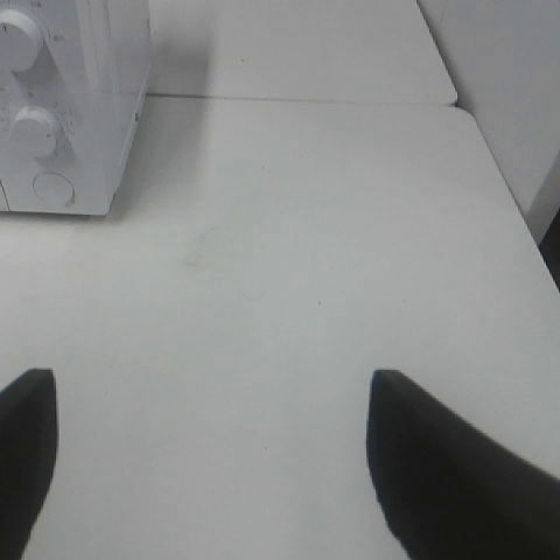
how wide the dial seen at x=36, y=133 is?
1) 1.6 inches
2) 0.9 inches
1
